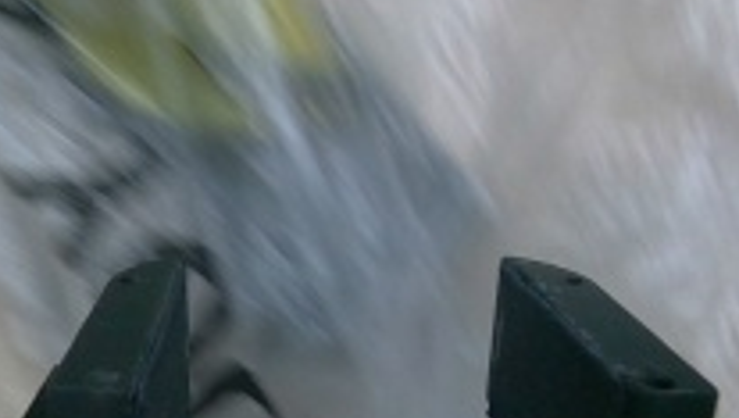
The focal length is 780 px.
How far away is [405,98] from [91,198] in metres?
0.092

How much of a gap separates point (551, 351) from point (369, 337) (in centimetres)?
11.0

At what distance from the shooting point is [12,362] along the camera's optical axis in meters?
0.173

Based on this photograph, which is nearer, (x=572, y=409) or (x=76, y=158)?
(x=572, y=409)

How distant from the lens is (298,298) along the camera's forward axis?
195 mm

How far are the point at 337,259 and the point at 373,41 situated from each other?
0.229ft

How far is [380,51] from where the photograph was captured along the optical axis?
0.760 ft

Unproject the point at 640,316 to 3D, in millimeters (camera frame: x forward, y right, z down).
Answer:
(213, 71, 29)

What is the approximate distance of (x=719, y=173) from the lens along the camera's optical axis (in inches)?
9.31

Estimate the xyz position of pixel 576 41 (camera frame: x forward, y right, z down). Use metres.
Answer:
(0.246, 0.061, -0.050)

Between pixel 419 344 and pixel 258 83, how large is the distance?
0.084 metres

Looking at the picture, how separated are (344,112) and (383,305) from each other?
5.7 cm

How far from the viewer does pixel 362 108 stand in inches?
8.76

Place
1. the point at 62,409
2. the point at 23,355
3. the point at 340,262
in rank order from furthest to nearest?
1. the point at 340,262
2. the point at 23,355
3. the point at 62,409

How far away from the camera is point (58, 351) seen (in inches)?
6.96

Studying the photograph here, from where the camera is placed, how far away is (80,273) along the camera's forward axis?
0.187 meters

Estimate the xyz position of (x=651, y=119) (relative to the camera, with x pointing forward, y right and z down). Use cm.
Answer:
(24.0, 8.1, -2.5)

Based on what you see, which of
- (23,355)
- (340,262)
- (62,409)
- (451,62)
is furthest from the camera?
(451,62)

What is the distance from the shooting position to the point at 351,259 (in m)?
0.202

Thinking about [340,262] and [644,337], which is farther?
[340,262]

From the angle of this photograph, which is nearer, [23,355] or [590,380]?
[590,380]

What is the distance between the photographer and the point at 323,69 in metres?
0.225

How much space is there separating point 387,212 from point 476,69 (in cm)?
5.5
